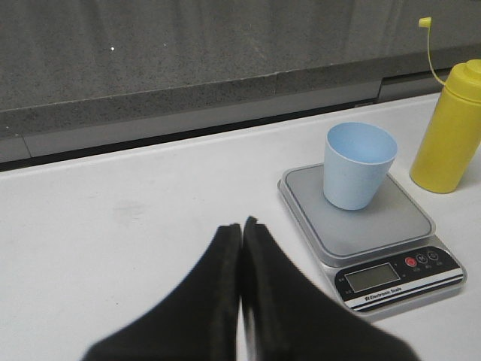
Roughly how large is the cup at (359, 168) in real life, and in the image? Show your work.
Actual span ≈ 9.9 cm
Edges: (356, 209), (363, 123)
Span in pixels = sqrt((363 - 356)^2 + (209 - 123)^2) = 86 px
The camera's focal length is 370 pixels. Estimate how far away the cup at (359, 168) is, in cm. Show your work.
Distance = focal length * actual span / span in pixels = 370 * 9.9 / 86 = 42.6 cm
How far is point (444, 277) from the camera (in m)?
0.388
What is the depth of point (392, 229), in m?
0.417
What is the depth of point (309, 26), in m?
0.717
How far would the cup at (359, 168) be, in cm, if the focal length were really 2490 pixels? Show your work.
Distance = focal length * actual span / span in pixels = 2490 * 9.9 / 86 = 286.6 cm
